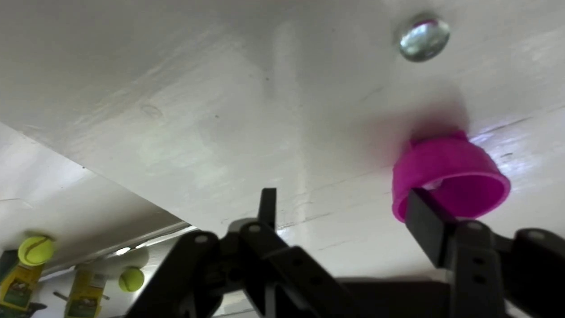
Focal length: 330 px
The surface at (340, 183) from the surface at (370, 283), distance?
About 4.9 in
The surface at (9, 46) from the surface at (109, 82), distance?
About 1.4 in
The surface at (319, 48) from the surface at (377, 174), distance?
About 4.0 in
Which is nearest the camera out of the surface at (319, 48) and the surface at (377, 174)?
The surface at (319, 48)
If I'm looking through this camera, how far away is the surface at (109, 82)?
About 5.8 in
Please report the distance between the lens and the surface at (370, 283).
About 3.8 in
